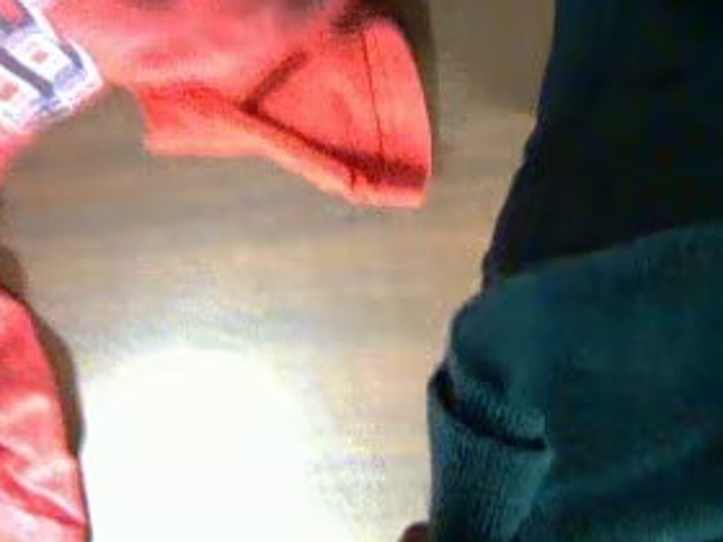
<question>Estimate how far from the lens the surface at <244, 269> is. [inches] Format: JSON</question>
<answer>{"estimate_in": 13.5}</answer>
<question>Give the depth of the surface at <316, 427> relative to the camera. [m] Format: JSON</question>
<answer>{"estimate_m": 0.361}</answer>
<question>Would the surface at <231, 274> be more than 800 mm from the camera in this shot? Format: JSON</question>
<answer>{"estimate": false}</answer>
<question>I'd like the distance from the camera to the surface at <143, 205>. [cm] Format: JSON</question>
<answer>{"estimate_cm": 34.3}</answer>
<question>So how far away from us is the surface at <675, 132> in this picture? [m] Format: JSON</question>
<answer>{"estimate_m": 0.240}</answer>
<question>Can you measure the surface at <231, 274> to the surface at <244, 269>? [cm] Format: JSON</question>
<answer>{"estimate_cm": 0.6}</answer>
